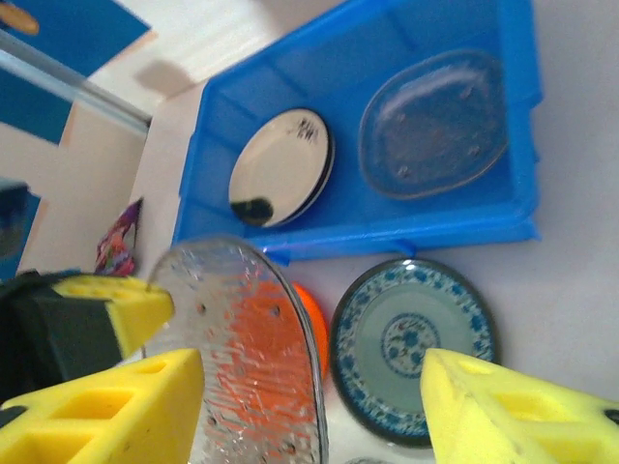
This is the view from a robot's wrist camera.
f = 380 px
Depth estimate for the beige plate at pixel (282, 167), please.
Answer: The depth is 46.3 cm.
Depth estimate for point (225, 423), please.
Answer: The depth is 20.0 cm.
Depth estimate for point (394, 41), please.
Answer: The depth is 38.7 cm.
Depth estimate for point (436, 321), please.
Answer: The depth is 31.5 cm.
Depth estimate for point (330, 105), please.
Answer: The depth is 46.7 cm.
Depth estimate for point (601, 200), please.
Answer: The depth is 27.1 cm.
